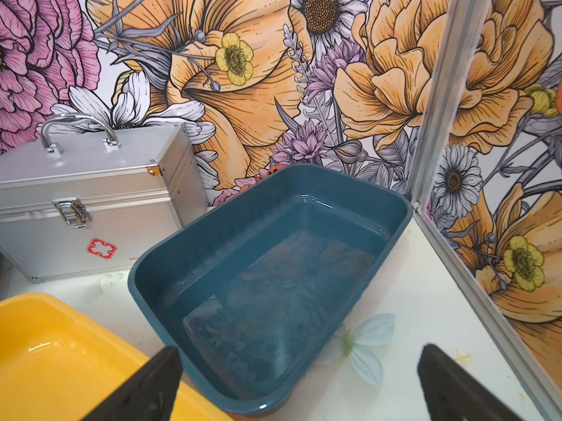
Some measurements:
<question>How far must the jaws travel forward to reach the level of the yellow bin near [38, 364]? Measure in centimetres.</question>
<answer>Approximately 11.2 cm.</answer>
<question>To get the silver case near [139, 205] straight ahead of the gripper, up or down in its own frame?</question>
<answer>To aim directly at the silver case near [139, 205], the end effector must shift, in its own frame, down.</answer>
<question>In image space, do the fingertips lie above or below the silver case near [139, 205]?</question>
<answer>The fingertips appear below the silver case near [139, 205] in the frame.</answer>
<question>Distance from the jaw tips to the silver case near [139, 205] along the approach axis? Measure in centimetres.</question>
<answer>Around 24.3 cm to go.</answer>
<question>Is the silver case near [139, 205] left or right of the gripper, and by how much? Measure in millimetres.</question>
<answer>221 mm left to line up with the silver case near [139, 205].</answer>
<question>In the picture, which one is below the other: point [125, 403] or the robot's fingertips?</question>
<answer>In the picture, point [125, 403] is below the robot's fingertips.</answer>
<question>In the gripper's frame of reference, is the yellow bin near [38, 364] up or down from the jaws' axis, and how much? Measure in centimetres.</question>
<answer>In the end effector's frame, the vertical correction needed to align with the yellow bin near [38, 364] is 17.9 cm down.</answer>
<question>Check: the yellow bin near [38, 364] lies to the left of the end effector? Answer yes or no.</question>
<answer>yes</answer>
